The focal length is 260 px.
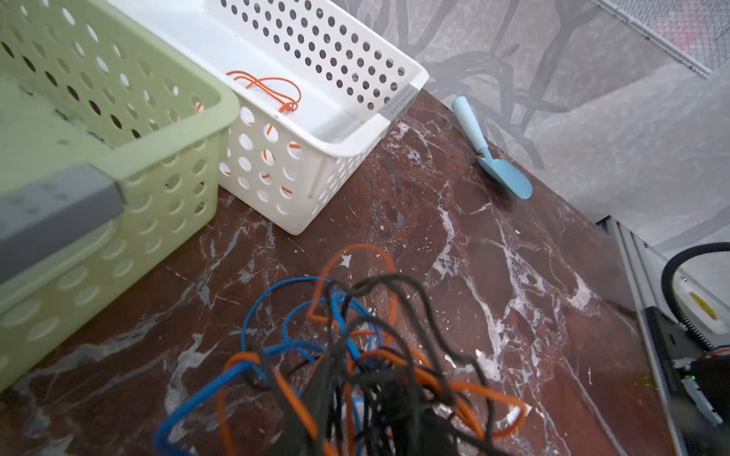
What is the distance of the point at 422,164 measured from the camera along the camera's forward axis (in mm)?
324

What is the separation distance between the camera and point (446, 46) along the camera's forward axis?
508 millimetres

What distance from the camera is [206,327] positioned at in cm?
13.5

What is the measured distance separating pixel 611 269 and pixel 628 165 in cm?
20.7

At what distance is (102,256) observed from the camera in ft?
0.333

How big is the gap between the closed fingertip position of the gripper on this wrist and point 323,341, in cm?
6.6

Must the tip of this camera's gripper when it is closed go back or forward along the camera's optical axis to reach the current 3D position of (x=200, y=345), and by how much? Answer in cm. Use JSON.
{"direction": "forward", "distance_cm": 3.4}

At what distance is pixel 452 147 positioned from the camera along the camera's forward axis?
0.391m

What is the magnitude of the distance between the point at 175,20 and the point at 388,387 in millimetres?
383

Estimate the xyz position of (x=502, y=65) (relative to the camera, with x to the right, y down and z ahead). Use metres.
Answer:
(0.258, -0.281, 0.477)

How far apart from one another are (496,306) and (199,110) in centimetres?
25.8

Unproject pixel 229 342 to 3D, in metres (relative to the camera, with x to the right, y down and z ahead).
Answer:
(-0.071, 0.057, 0.135)

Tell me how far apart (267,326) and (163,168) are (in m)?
0.091

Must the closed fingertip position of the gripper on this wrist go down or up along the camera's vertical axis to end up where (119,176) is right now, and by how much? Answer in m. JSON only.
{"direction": "up", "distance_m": 0.065}

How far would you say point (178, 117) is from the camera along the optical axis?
5.36 inches

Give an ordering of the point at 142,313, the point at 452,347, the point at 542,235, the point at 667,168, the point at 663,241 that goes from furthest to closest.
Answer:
the point at 663,241, the point at 667,168, the point at 542,235, the point at 452,347, the point at 142,313

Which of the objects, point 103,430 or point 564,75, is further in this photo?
point 564,75

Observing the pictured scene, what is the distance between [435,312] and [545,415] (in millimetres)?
104

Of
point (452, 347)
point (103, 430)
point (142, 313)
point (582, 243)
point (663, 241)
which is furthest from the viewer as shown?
point (663, 241)

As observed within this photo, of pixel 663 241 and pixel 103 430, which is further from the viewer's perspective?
pixel 663 241

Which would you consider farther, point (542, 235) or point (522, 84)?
point (522, 84)

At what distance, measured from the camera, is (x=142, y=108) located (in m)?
0.142

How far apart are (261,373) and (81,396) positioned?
69 millimetres

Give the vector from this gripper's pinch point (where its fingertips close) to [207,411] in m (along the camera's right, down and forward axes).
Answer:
(-0.072, 0.029, 0.022)

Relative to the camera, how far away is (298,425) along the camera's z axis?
6.5 centimetres

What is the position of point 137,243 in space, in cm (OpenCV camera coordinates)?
(-10.2, 0.7, 11.5)

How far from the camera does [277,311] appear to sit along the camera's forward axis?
0.154 meters
